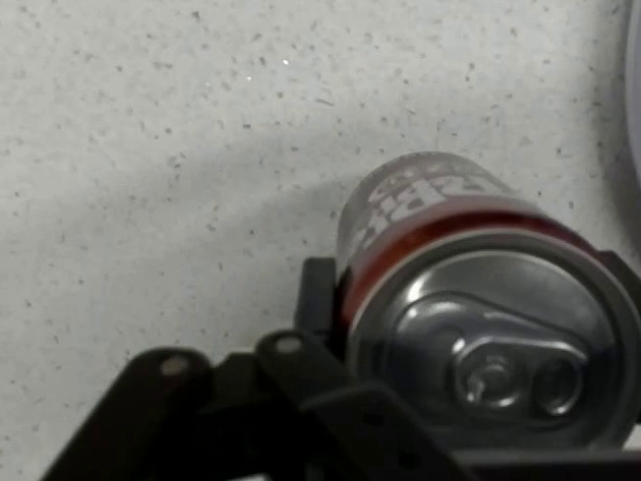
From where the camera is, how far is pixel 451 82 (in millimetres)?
255

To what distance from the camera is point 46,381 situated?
315mm

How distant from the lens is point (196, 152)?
0.273m

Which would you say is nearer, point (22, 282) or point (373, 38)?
point (373, 38)

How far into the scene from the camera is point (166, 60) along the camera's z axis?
26.2 cm

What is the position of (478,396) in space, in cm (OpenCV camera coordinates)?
(3.0, 3.0, 13.7)

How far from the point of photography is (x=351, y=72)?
25.7 centimetres

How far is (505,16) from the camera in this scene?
246 mm

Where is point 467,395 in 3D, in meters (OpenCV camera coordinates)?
(0.028, 0.029, 0.137)

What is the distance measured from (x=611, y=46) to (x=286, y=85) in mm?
115

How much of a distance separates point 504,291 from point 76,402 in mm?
239

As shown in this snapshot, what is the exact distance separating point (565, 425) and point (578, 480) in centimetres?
5.1

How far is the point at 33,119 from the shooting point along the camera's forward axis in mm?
274

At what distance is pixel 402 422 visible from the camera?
0.303 feet

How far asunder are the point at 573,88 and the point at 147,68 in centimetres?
15.4

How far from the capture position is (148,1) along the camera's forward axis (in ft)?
0.835

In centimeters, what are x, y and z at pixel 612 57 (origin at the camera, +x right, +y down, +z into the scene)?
(10.2, -6.4, 24.8)

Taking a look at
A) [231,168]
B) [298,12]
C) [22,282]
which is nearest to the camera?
[298,12]

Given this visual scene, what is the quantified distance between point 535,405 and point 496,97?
146 millimetres

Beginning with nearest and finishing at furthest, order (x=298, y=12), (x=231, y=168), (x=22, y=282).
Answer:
(x=298, y=12), (x=231, y=168), (x=22, y=282)

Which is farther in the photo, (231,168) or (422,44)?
(231,168)

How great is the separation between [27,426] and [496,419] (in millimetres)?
253

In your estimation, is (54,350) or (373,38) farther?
(54,350)
